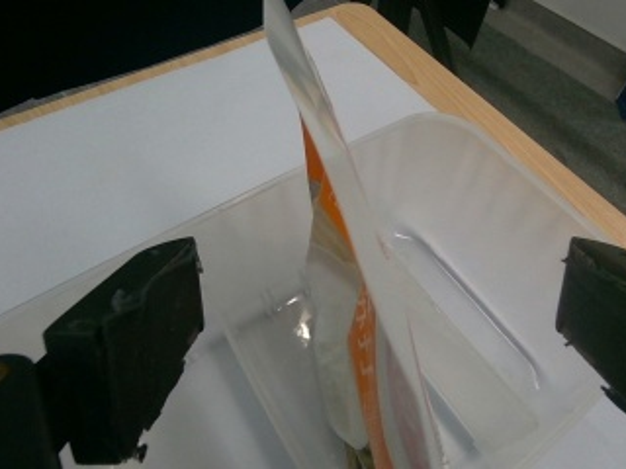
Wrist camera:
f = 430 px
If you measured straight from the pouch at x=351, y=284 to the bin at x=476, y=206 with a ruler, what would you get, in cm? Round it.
around 10 centimeters
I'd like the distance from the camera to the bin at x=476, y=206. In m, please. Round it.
around 0.22 meters
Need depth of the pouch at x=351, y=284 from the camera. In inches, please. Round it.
around 6 inches
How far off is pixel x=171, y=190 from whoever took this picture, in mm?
around 297 millimeters
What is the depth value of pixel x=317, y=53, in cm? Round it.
around 38 centimeters
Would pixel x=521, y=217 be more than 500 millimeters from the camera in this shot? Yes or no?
no
